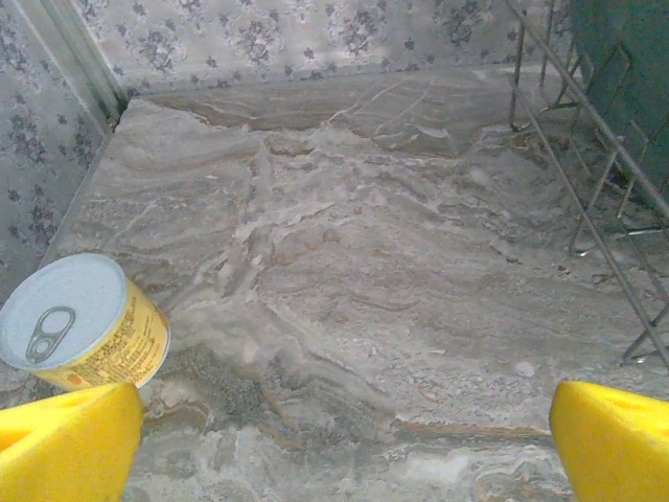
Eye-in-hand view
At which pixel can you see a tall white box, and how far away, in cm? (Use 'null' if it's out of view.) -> null
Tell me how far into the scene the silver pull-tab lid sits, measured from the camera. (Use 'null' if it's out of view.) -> 23.1 centimeters.
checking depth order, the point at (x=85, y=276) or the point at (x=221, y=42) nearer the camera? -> The point at (x=85, y=276).
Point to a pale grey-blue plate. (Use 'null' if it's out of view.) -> null
